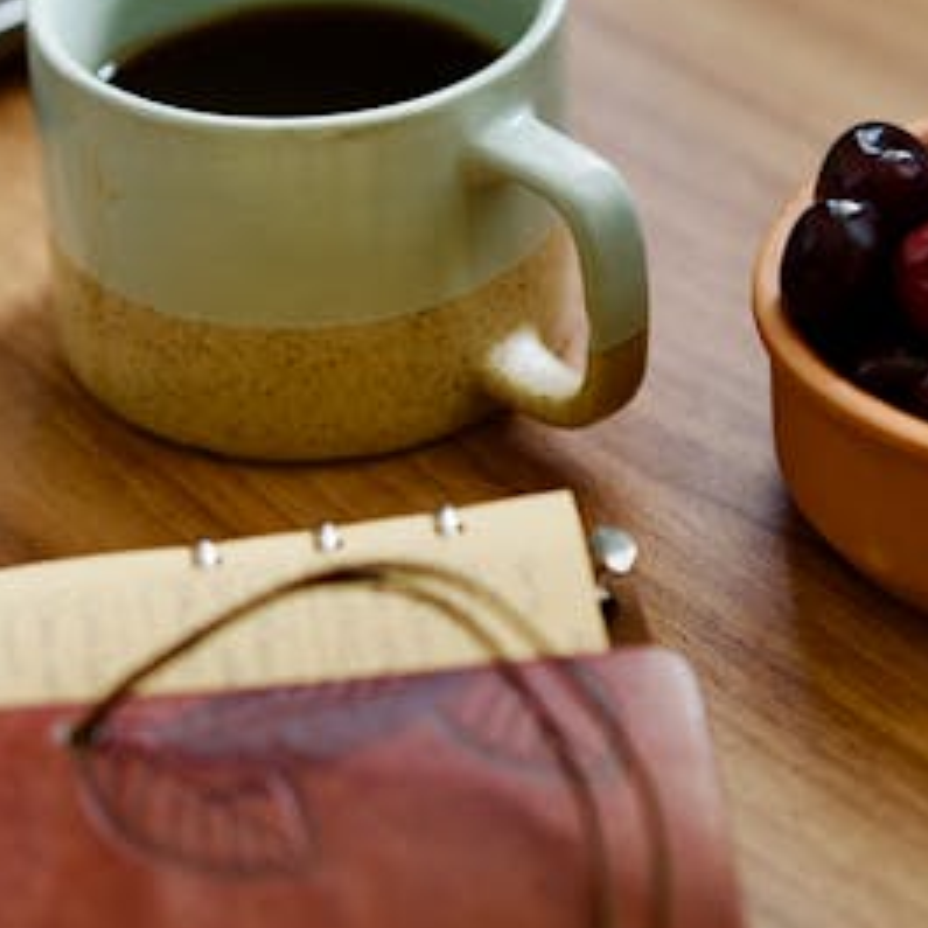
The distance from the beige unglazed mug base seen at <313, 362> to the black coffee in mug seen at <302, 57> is 6.0 centimeters.
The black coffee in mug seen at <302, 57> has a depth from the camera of 80.5 centimeters.
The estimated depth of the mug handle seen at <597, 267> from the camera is 75.3 centimeters.
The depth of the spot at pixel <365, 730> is 68.2 centimeters.
